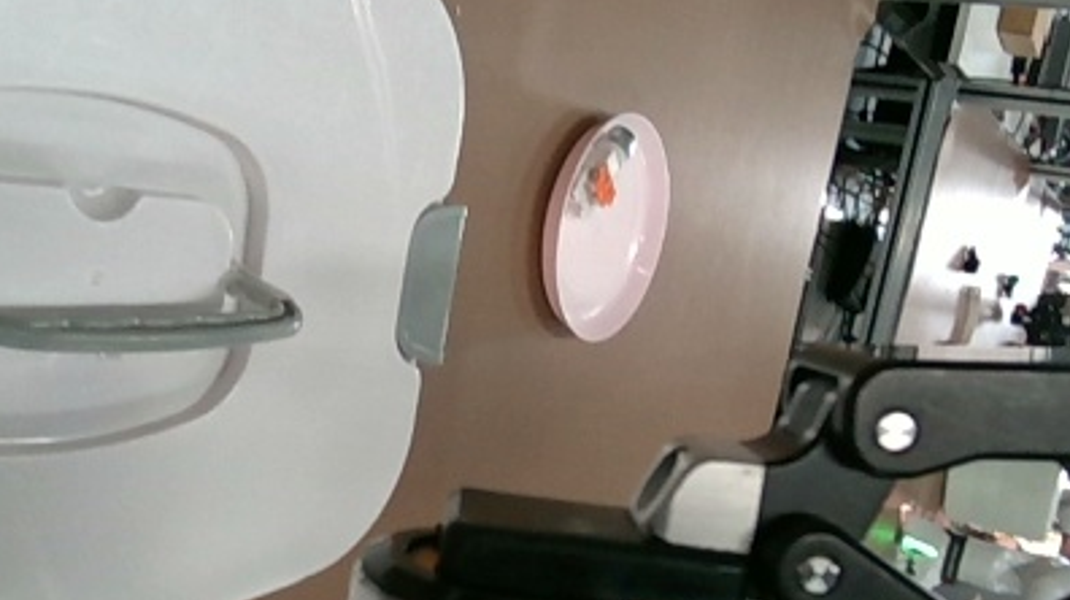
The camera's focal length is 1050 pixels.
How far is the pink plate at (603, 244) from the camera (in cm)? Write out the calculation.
True size ≈ 17.7 cm
Edges: (582, 339), (627, 113)
Size in pixels = √((627 - 582)² + (339 - 113)²) = 230 px
Distance from the camera = focal length · true size / size in pixels = 1050 · 17.7 / 230 = 80.8 cm
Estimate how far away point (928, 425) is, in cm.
13.8
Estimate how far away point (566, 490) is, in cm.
90.2
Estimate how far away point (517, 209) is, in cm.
73.1
